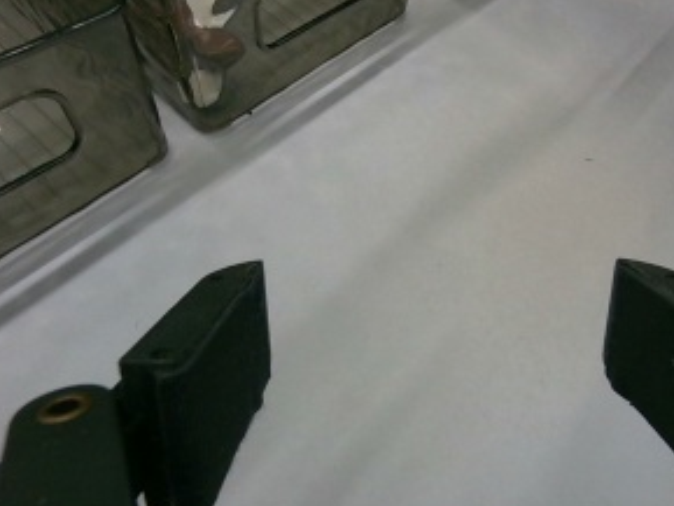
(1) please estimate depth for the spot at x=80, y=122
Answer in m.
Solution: approx. 0.190 meters
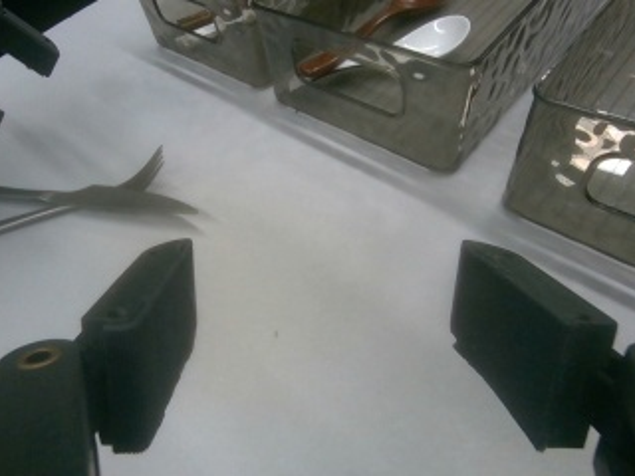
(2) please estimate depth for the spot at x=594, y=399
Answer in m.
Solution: approx. 0.073 meters
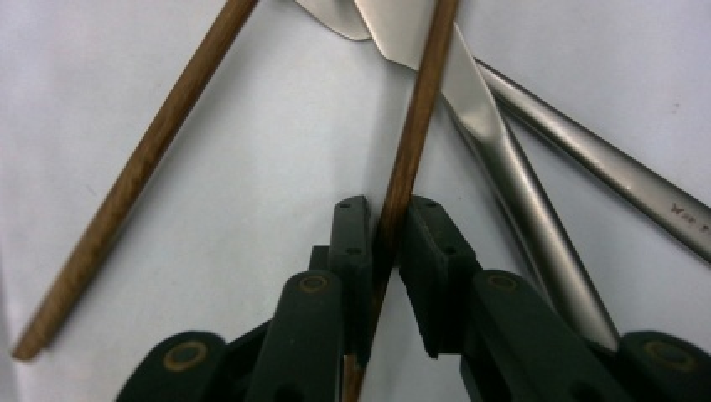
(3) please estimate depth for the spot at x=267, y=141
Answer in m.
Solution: approx. 0.107 meters
